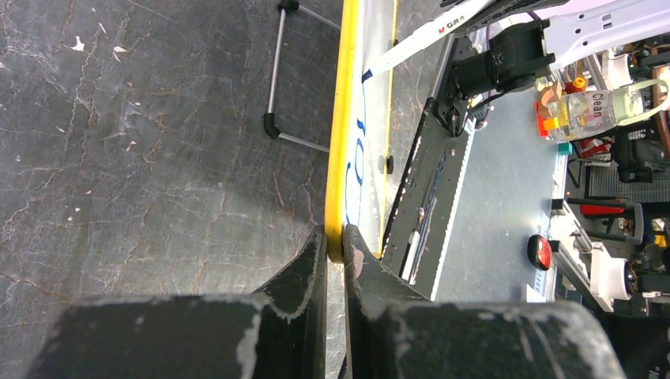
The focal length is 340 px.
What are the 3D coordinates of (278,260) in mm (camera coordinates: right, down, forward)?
(-61, 69, 334)

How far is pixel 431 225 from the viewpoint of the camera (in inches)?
19.76

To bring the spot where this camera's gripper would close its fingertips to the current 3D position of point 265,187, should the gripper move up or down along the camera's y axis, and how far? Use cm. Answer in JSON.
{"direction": "up", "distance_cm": 2.2}

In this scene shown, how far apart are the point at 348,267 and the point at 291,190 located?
0.841 ft

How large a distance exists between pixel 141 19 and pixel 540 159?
0.837 meters

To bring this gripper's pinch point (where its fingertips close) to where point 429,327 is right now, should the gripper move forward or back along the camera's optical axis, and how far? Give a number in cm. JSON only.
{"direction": "back", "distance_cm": 11.6}

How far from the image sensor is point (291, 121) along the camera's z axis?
35.8 cm

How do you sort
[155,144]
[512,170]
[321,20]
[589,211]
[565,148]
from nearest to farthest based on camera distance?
1. [155,144]
2. [321,20]
3. [512,170]
4. [565,148]
5. [589,211]

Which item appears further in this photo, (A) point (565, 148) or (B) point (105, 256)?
(A) point (565, 148)

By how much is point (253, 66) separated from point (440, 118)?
31.4cm

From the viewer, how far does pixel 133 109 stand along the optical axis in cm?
26.3

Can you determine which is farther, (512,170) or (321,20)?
(512,170)

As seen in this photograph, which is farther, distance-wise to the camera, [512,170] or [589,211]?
[589,211]

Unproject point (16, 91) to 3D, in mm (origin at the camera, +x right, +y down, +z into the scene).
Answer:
(-210, -65, 220)

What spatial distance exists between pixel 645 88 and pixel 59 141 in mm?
1085

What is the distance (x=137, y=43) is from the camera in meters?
0.269

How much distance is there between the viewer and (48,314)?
0.221 meters

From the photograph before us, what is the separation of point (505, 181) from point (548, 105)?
1.018ft

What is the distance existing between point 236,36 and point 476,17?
23.4cm

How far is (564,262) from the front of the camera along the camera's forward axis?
80.6 cm

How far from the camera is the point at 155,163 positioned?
270 millimetres

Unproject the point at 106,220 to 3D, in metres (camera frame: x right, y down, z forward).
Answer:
(-0.170, 0.022, 0.245)

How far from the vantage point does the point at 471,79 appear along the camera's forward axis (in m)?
0.536

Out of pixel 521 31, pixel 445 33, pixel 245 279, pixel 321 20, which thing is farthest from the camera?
pixel 521 31

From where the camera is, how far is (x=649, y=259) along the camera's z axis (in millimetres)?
1065

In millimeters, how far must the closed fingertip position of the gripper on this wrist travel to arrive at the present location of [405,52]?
98

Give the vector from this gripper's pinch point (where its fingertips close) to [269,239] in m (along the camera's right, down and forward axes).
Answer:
(-0.067, 0.029, 0.180)
